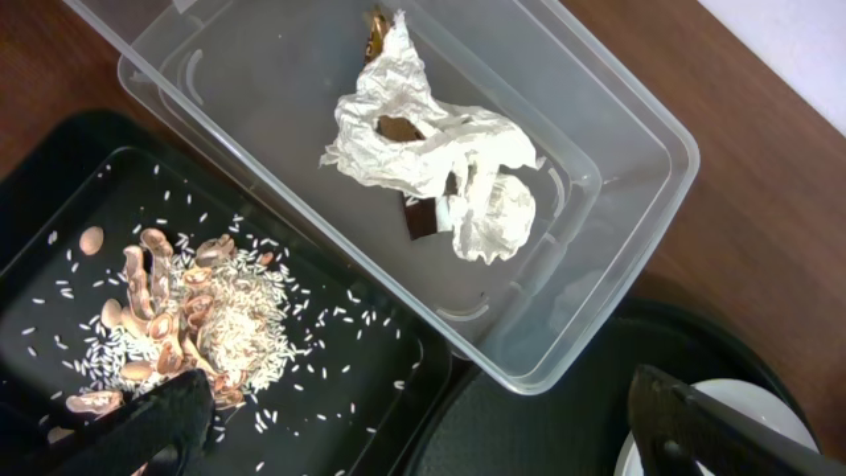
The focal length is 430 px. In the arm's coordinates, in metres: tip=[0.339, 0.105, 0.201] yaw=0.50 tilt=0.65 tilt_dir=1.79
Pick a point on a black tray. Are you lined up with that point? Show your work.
Black tray: pixel (83, 184)
Going straight down, the gripper lands at: (359, 334)
Error right in the picture ≈ -0.179 m
Error up in the picture ≈ 0.094 m
Picture right, in the arm's axes = (cos(yaw), sin(yaw)) = (cos(0.50), sin(0.50)) = (0.878, 0.479)
Picture up, in the arm's axes = (-sin(yaw), cos(yaw)) = (-0.479, 0.878)
Move = error right × picture right + error up × picture up = -0.179 × (0.878, 0.479) + 0.094 × (-0.479, 0.878) = (-0.202, -0.003) m
Goal = tip + move = (0.339, 0.105) + (-0.202, -0.003) = (0.137, 0.102) m
Length of the move = √((-0.202)² + (-0.003)²) = 0.202 m
Lined up (within 0.02 m)? 0.202 ≥ 0.02, so no
